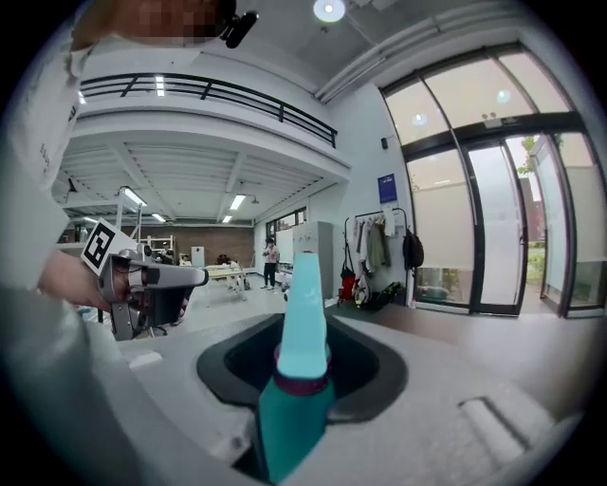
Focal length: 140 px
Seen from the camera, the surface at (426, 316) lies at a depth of 0.430 meters.
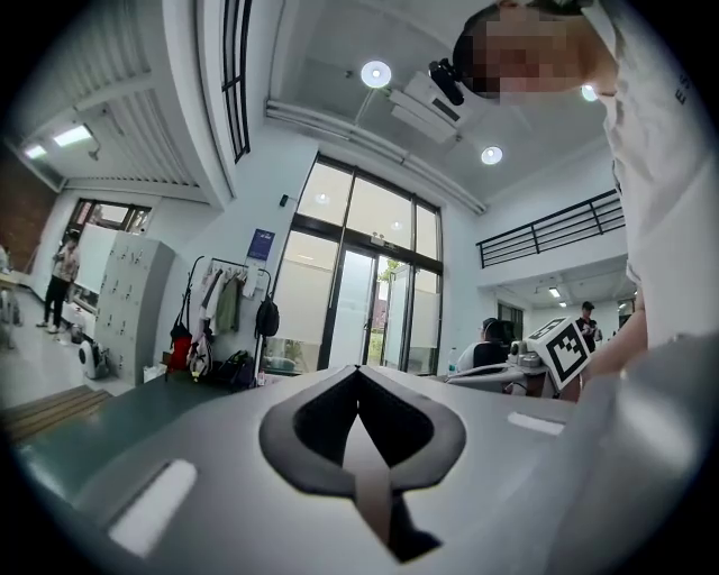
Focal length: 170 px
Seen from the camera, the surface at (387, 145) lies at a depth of 3.004 meters.
